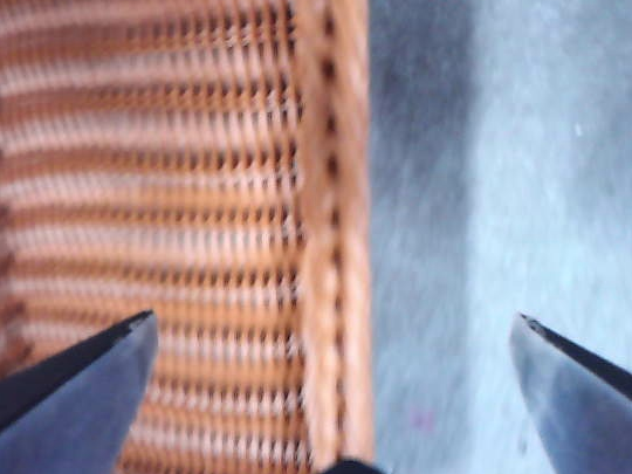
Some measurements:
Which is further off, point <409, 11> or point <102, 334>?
point <409, 11>
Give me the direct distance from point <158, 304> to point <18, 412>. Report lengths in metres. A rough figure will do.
0.14
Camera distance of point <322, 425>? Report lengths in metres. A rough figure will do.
0.20
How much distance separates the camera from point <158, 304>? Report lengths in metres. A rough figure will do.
0.21
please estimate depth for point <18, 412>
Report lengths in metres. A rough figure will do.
0.06
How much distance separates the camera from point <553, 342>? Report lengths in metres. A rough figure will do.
0.09
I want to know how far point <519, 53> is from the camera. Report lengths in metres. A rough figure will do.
0.16
